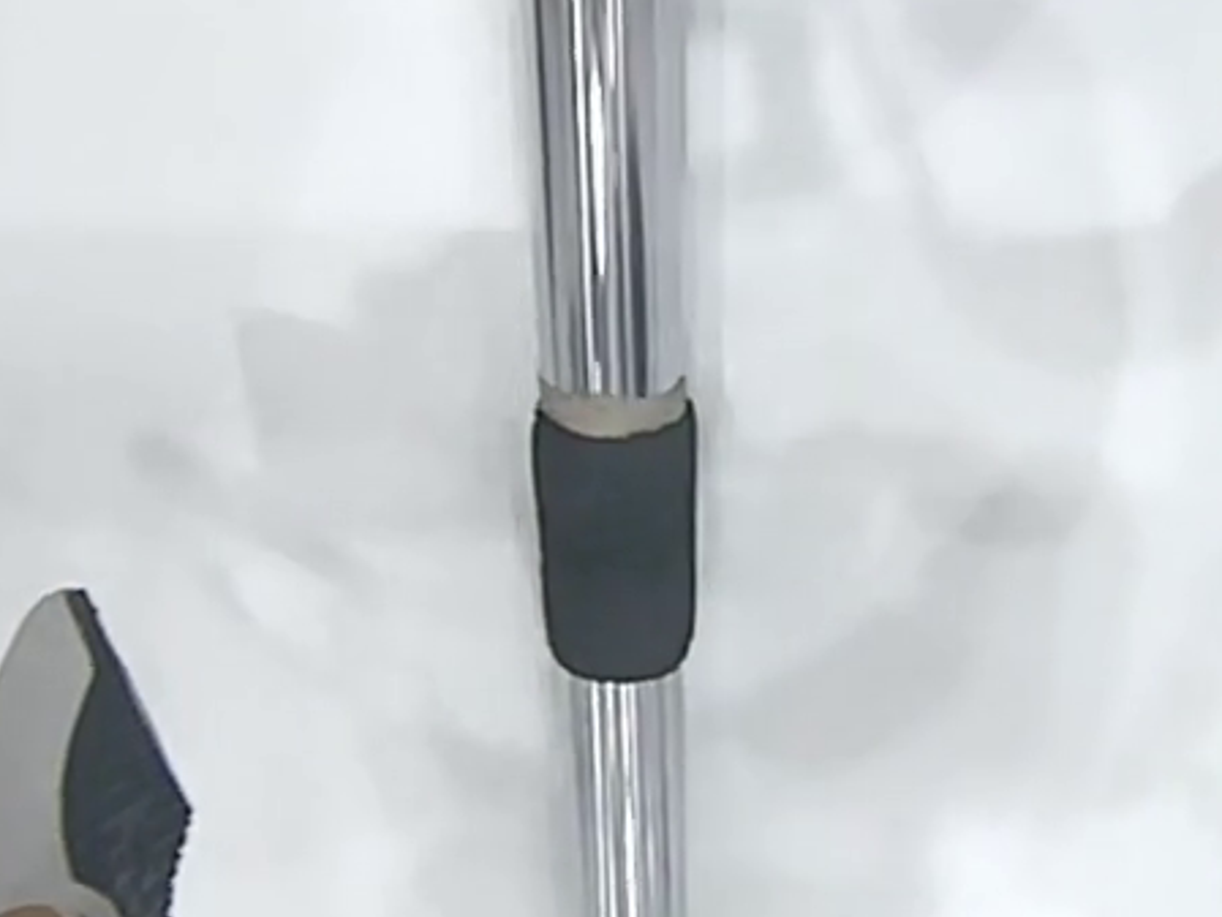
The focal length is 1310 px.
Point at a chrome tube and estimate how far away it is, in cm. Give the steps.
Location: (602, 96)
Opposite edges: (537, 309), (689, 305)
Size in the image = sqrt((689 - 537)^2 + (309 - 305)^2) = 152 px
Real size ≈ 1.7 cm
Distance from the camera = focal length * real size / size in the image = 1310 * 1.7 / 152 = 14.7 cm
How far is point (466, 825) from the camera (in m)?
0.191
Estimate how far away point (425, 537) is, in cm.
17.1
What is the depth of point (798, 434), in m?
0.162
